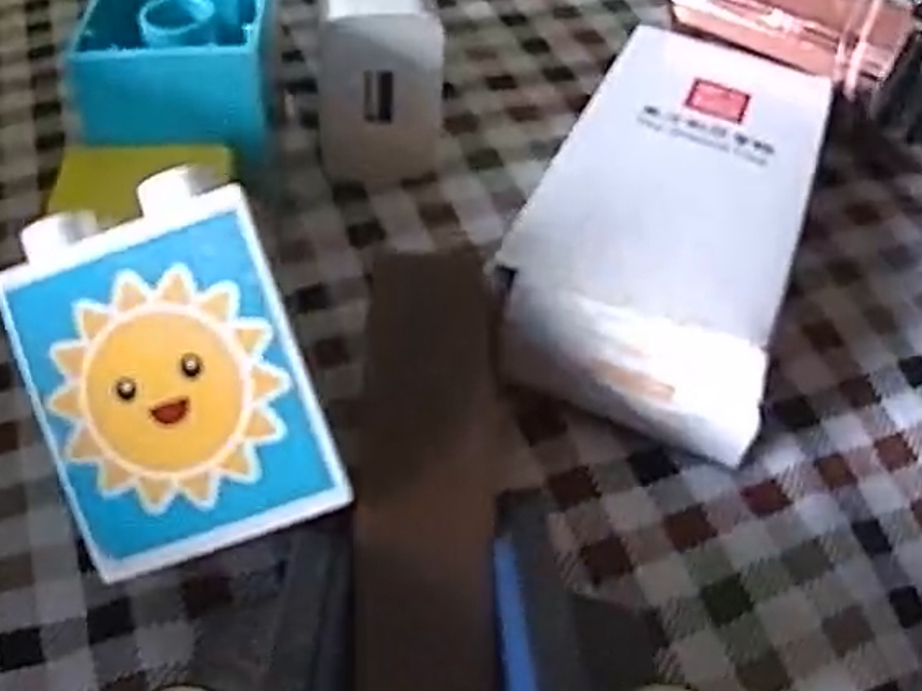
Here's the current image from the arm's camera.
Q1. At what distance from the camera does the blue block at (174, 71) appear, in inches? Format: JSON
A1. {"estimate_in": 5.9}

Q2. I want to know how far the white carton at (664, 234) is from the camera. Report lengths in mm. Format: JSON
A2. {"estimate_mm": 145}

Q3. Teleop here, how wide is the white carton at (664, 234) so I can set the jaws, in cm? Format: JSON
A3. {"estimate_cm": 4.1}

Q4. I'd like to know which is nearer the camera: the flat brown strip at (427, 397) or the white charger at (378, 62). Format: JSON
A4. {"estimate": "flat brown strip"}

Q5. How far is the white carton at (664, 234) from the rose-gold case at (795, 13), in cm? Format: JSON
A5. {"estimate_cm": 6.4}

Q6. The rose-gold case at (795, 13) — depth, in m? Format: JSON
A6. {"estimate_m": 0.177}

